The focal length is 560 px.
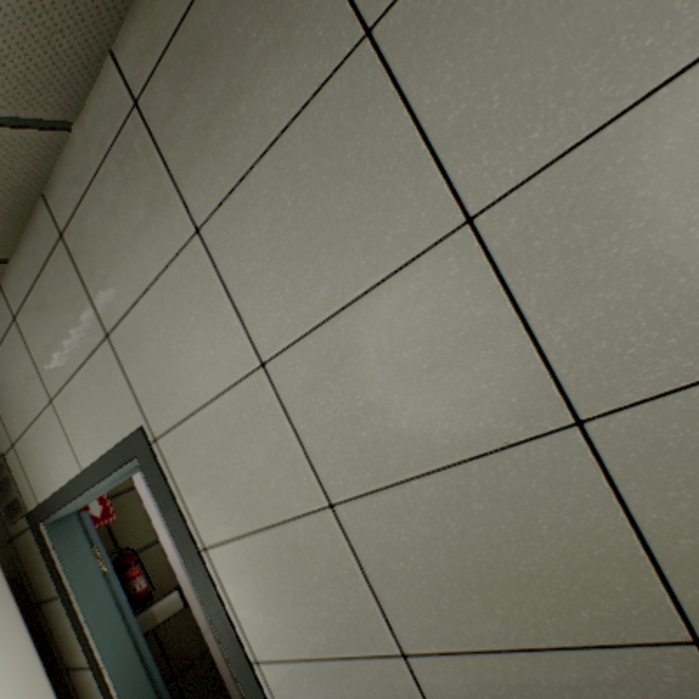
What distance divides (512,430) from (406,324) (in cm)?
36

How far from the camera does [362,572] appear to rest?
1.69m

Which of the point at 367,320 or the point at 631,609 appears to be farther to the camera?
the point at 367,320

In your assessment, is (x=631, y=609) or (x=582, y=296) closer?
(x=582, y=296)

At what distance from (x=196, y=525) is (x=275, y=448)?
684 millimetres

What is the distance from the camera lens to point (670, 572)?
3.75 ft

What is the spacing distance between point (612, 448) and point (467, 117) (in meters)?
0.74

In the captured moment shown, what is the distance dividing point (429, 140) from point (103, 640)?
3.50 meters

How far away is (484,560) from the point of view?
4.62ft

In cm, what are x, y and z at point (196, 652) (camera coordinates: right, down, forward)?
(-127, 250, 448)

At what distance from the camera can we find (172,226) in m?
1.88

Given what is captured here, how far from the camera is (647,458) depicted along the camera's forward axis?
1.12 meters

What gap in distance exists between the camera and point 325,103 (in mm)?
1395

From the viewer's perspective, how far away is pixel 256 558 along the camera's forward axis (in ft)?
6.62

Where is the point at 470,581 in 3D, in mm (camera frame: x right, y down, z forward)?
(310, 600, 1448)

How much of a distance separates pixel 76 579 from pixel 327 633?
2.26 m

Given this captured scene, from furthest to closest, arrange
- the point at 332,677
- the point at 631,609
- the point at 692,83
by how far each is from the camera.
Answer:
the point at 332,677 → the point at 631,609 → the point at 692,83

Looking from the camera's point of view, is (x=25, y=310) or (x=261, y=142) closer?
(x=261, y=142)

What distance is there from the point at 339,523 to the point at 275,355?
0.55 meters

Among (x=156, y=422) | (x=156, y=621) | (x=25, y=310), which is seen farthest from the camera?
(x=156, y=621)

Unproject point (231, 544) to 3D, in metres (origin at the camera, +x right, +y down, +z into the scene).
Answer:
(-0.46, 0.75, 2.10)

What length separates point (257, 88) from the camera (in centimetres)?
152

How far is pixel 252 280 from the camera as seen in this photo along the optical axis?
1.70m
